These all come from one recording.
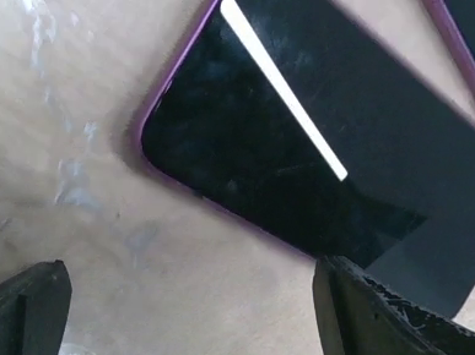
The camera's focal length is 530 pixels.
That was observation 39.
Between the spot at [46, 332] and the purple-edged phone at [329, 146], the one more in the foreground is the spot at [46, 332].
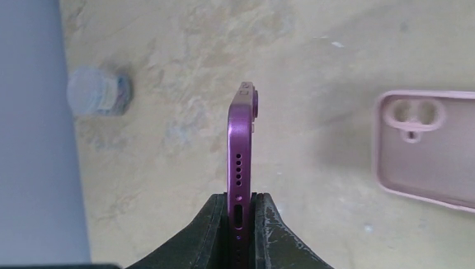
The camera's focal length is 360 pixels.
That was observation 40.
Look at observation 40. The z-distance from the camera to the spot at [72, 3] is 56.1cm.
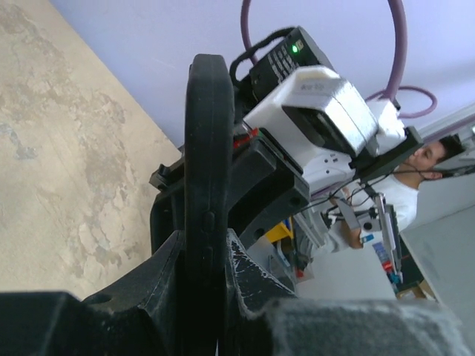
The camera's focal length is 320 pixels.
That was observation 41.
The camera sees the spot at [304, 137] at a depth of 20.8cm.
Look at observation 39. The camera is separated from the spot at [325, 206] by 17.2cm.
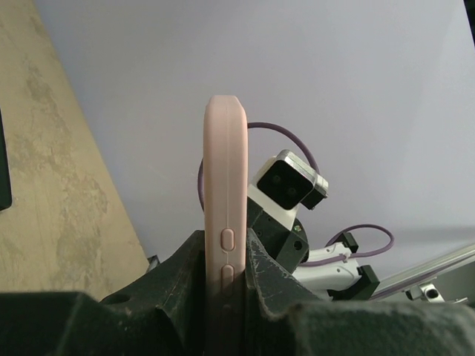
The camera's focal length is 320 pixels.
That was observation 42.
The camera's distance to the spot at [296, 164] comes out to 28.1cm.
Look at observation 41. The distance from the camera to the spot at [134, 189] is 56.4cm.
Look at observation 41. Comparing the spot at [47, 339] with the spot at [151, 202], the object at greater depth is the spot at [151, 202].
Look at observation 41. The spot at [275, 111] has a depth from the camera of 19.9cm.
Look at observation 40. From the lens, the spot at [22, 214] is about 49.6cm away.
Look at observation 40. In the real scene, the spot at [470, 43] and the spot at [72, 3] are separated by 54.6cm, point to point.
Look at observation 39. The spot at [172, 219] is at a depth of 15.9cm.
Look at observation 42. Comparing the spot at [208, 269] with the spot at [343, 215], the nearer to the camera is the spot at [208, 269].
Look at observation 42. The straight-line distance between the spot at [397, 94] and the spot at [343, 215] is 32.3cm.
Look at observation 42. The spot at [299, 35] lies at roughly 73.4cm from the camera.
